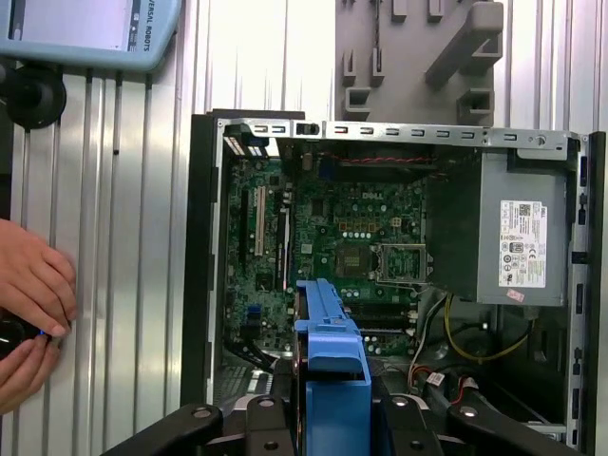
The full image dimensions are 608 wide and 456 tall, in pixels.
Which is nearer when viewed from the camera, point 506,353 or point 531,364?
point 531,364

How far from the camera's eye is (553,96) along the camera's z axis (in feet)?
1.626

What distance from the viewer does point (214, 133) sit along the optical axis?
326 millimetres

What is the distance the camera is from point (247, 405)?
112 millimetres

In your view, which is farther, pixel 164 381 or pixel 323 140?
pixel 164 381

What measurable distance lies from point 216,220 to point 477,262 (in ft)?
0.777

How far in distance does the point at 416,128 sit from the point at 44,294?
0.466 metres

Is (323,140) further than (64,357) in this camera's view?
No

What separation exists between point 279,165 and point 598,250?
34.1 cm

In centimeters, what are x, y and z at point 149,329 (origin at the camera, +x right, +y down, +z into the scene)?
(-20.3, 12.7, 49.7)

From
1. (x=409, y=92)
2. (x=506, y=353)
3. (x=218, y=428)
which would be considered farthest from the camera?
(x=409, y=92)

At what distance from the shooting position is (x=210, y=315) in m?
0.327

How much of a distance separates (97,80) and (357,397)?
543 millimetres

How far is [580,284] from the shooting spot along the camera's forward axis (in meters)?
0.327

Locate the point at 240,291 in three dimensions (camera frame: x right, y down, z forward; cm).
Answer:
(-7.8, 7.3, 47.8)

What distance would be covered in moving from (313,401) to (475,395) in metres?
0.355

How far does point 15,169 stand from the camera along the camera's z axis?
1.628ft

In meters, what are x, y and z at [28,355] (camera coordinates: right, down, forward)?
(-0.330, 0.147, 0.448)

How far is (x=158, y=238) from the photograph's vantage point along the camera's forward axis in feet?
1.638

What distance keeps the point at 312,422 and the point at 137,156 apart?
46.8 centimetres

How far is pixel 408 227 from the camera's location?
47.6cm

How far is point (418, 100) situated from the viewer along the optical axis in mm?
489

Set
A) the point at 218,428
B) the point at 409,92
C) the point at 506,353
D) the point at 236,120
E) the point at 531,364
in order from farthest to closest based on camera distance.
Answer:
the point at 409,92
the point at 506,353
the point at 531,364
the point at 236,120
the point at 218,428
